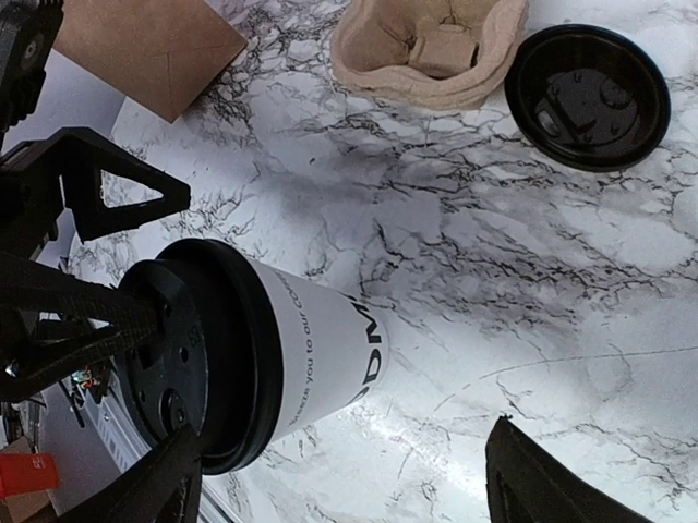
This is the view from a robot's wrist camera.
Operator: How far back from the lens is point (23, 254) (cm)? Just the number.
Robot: 13.6
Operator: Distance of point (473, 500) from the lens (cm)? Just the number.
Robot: 16.4
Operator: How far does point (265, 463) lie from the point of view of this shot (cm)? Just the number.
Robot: 23.9
